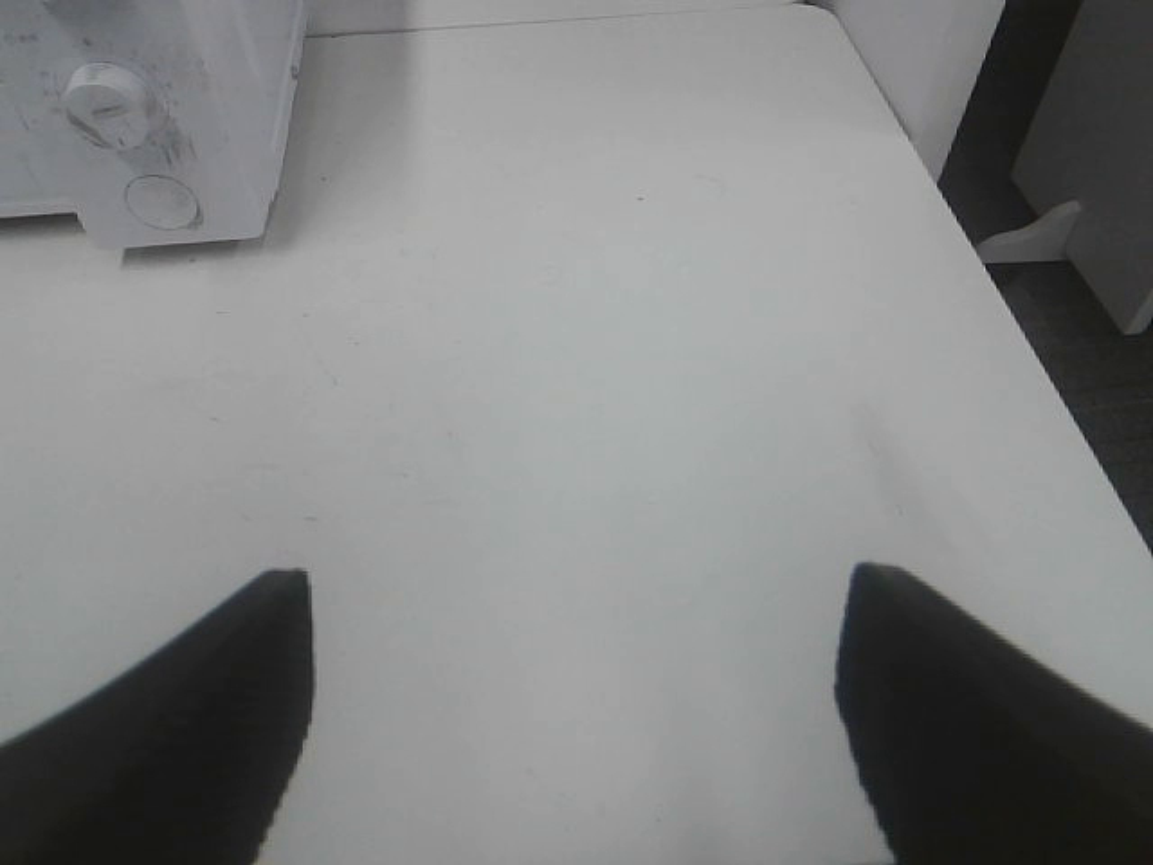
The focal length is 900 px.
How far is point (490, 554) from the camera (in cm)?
39.3
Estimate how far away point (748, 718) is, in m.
0.345
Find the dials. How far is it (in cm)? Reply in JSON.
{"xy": [108, 100], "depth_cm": 41.5}
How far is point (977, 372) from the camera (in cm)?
45.6
